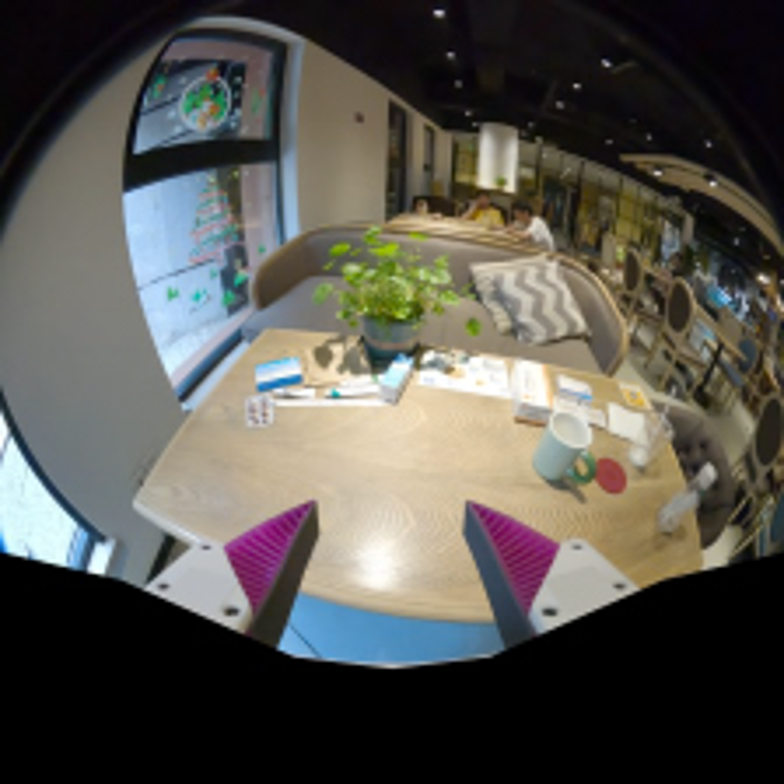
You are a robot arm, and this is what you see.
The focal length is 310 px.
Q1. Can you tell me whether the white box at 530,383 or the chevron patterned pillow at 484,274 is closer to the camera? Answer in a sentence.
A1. The white box is nearer.

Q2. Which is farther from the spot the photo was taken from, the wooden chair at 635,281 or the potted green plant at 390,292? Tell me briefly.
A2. Probably the wooden chair.

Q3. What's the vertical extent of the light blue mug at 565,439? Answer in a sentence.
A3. It stands 9.7 centimetres high.

